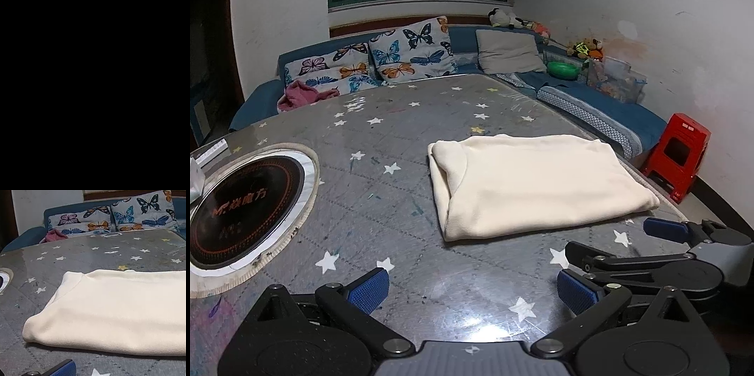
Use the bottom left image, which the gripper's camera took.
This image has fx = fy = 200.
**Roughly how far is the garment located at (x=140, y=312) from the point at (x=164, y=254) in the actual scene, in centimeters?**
about 25.8 centimeters

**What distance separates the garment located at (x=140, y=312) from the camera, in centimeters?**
about 22.2 centimeters

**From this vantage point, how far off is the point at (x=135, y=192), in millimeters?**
about 2232 millimeters

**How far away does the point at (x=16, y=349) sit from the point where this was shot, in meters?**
about 0.235 meters

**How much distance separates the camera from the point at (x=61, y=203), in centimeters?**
about 201.0 centimeters

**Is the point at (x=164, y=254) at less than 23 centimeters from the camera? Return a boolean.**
false

